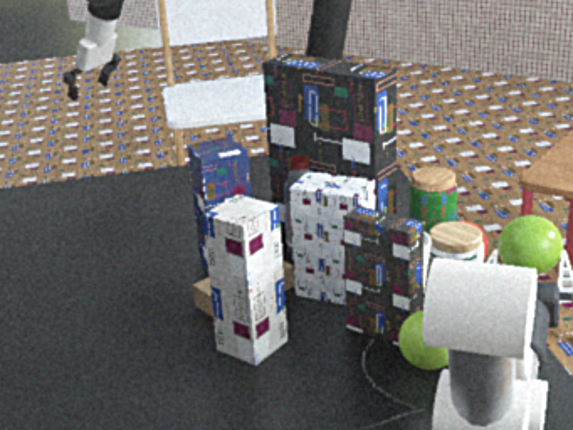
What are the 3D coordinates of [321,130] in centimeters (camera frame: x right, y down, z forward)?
(5.2, -12.7, 133.6)

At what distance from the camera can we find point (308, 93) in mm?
1325

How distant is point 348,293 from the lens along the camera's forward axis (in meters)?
1.178

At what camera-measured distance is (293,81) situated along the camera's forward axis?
4.377ft

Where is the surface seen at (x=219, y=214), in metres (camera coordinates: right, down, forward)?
(-0.082, -0.001, 1.083)

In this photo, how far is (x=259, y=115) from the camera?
114.83 inches

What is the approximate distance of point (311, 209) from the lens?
1.213m

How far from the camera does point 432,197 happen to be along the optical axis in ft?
4.351

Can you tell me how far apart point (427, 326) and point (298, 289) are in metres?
0.674

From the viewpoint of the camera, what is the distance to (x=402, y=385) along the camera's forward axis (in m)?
1.084

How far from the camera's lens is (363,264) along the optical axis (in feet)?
3.748
